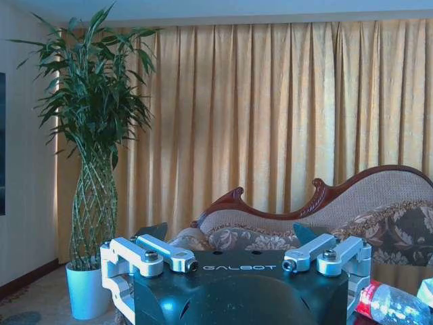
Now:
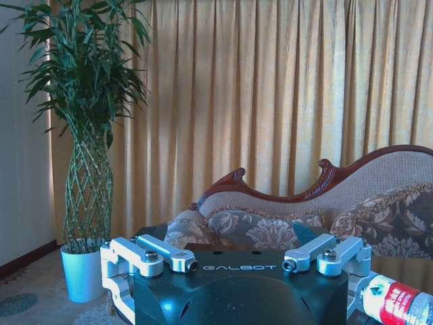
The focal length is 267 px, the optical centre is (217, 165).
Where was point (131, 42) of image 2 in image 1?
[136, 70]
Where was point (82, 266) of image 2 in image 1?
[87, 283]
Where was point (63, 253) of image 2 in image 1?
[68, 270]
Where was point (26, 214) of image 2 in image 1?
[30, 233]
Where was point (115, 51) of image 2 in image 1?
[122, 80]
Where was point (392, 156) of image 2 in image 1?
[380, 175]
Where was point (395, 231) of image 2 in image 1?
[385, 246]
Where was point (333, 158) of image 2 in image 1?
[327, 177]
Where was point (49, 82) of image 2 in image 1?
[59, 108]
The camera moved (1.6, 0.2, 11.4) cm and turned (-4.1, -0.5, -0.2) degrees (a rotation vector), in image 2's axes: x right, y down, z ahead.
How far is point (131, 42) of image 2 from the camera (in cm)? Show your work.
In image 1: (136, 70)
Lens distortion: small
With the camera's turn undone = (136, 70) rotated by (4.1, 0.5, 0.2) degrees = (137, 48)
Shift in x = 137 - 131 = 6 px, too small to triangulate
Depth by eye: about 235.1 cm
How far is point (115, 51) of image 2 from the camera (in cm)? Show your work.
In image 1: (122, 80)
Lens distortion: small
With the camera's turn undone = (122, 80) rotated by (4.1, 0.5, 0.2) degrees = (123, 58)
Shift in x = 123 - 115 = 8 px, too small to triangulate
Depth by eye: about 181.7 cm
